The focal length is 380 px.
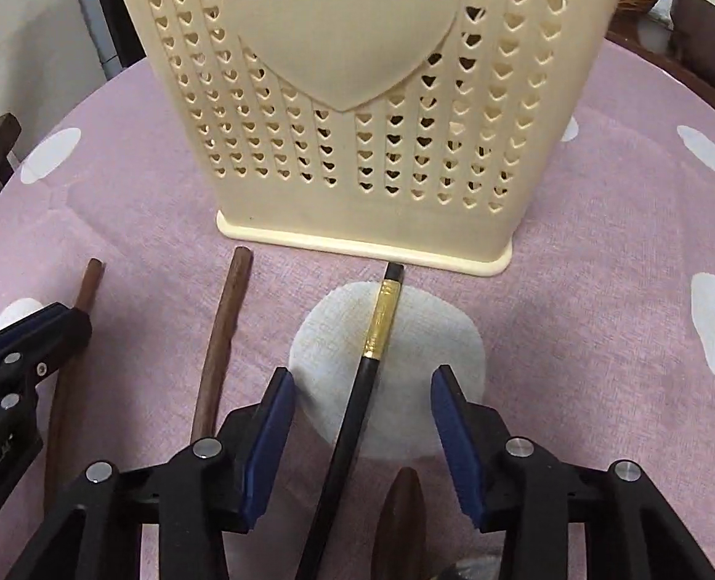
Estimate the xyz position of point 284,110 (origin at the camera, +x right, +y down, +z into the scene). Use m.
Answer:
(-0.022, -0.054, 0.103)

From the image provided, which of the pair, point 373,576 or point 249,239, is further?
point 249,239

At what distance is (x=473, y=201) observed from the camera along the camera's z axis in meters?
0.121

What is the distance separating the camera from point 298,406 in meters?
0.124

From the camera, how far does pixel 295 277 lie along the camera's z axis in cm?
15.2

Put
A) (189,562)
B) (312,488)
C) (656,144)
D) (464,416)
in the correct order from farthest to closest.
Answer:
1. (656,144)
2. (312,488)
3. (464,416)
4. (189,562)

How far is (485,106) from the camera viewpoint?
88 millimetres

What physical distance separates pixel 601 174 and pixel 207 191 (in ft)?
0.729

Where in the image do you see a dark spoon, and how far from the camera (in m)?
[401, 523], 0.096 m

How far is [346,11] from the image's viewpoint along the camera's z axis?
0.231ft

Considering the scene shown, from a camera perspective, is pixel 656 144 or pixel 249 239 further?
pixel 656 144

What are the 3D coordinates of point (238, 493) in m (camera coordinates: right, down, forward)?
(-0.025, 0.042, 0.068)

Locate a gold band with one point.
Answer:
(381, 321)

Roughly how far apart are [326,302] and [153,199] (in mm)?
119

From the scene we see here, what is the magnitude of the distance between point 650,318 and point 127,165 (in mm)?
304

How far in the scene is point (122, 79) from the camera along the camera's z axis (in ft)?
0.932

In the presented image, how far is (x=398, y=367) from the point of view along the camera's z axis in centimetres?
13.1

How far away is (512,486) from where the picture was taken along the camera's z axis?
66 millimetres

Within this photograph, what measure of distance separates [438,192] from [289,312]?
71 millimetres
